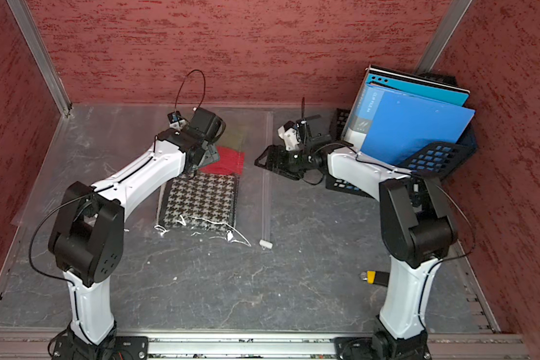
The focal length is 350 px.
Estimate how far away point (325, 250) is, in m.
0.91
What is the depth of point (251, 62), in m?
1.11
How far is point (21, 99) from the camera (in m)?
1.01
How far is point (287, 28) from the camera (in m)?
1.02
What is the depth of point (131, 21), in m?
1.00
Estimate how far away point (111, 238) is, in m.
0.49
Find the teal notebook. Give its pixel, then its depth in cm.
(387, 78), 87.6 cm
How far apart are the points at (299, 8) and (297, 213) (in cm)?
56.6
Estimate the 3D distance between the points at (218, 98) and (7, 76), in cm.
64.4
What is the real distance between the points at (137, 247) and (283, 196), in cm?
42.7
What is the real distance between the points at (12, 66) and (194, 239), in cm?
68.1
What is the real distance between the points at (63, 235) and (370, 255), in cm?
75.3
